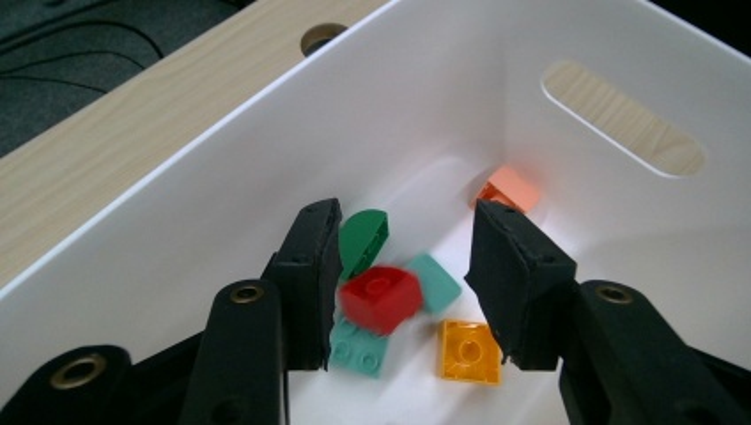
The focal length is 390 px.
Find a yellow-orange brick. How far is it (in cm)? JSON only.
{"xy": [470, 351], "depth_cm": 21.1}
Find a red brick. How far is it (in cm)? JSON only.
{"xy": [381, 296], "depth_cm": 19.6}
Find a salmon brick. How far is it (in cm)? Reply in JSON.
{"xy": [512, 188], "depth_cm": 24.2}
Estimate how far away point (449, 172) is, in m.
0.27
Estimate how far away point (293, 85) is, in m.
0.13
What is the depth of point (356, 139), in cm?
19.4
